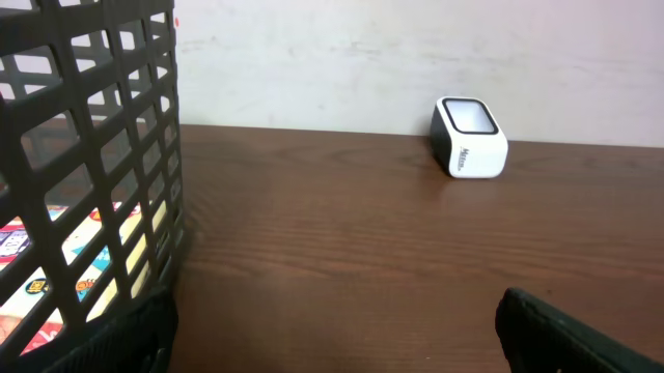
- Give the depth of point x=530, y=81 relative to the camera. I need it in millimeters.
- Approximately 583 mm.
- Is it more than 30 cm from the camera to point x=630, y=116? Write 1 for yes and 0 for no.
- 1
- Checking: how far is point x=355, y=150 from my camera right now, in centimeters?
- 54.1 cm or so.
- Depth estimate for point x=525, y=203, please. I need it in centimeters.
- 45.0 cm, roughly.
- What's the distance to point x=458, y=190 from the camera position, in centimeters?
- Roughly 46.4 cm.
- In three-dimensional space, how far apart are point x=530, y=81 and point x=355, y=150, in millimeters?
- I'd say 336 mm.
